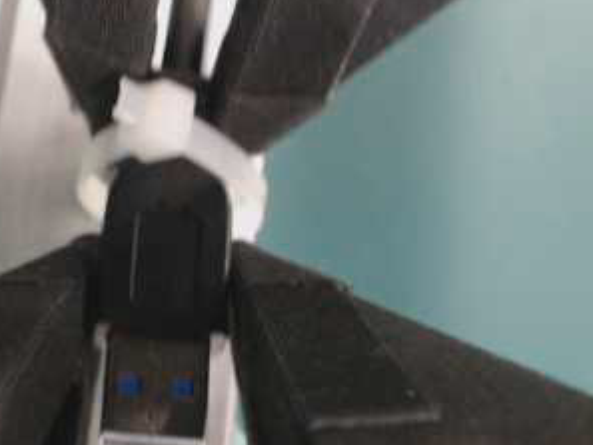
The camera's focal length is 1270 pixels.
For the log: distance between the spot at <174, 272> and the spot at <156, 278>, in metres?
Answer: 0.002 m.
How far away does the spot at <174, 272> sit from the point where this was shot?
a. 0.301 m
b. 0.215 m
c. 0.153 m
Answer: c
Give me the range from the camera to the spot at <332, 130>.
a. 0.108 m
b. 0.226 m
Answer: b
Depth estimate for the spot at <156, 278>, please.
a. 0.106 m
b. 0.153 m
Answer: b
